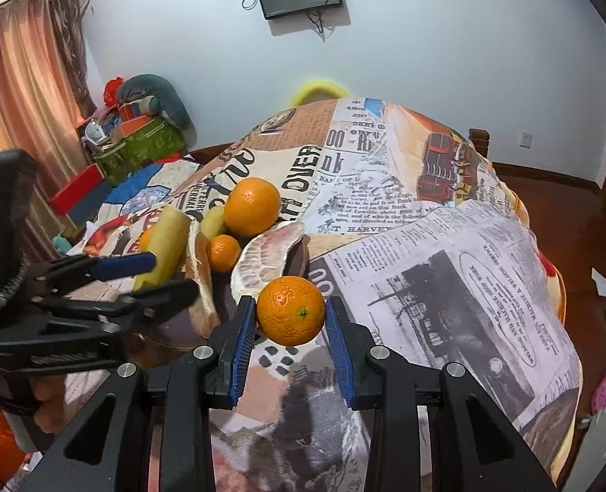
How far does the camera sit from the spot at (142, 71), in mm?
1218 mm from the camera.
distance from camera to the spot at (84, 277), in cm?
Roughly 14 cm from the viewpoint.
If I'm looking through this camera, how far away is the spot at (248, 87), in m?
The depth is 1.26 m.
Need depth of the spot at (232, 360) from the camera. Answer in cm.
Estimated at 7 cm.
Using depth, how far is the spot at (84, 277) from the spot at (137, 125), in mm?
It's about 1565 mm.
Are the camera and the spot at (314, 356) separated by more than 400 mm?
nope
